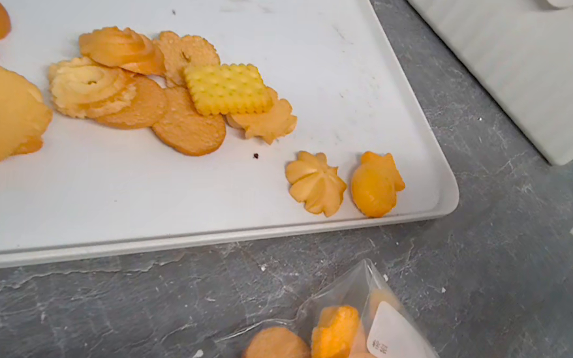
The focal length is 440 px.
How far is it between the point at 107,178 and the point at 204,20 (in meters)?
0.14

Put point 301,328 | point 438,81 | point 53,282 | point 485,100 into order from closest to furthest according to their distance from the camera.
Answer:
point 53,282 < point 301,328 < point 438,81 < point 485,100

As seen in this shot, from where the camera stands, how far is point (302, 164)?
0.28 m

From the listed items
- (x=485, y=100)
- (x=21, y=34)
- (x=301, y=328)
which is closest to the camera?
(x=301, y=328)

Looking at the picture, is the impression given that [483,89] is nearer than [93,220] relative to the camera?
No

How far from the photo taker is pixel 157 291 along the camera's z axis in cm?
20.9

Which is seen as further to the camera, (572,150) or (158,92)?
(572,150)

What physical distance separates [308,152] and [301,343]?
0.13m

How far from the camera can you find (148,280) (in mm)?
210

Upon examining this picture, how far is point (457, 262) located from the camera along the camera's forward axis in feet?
1.05

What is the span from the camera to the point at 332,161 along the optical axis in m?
0.31

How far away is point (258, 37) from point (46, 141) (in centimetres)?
17.3

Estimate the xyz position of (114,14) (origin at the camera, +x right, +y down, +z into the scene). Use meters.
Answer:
(-0.098, -0.089, 0.289)

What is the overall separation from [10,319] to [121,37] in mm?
137

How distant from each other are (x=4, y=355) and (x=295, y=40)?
0.920 feet

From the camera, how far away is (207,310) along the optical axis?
0.703 ft

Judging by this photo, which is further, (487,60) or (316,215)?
(487,60)

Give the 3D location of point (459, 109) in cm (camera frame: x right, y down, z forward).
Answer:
(18.5, -6.8, 45.5)

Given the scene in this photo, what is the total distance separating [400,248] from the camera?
30.0cm

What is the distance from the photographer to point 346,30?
1.362 feet

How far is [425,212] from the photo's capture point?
328 mm

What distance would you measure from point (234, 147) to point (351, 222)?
0.08 meters

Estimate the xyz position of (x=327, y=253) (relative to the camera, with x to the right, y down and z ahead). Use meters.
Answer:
(0.027, 0.044, 0.267)
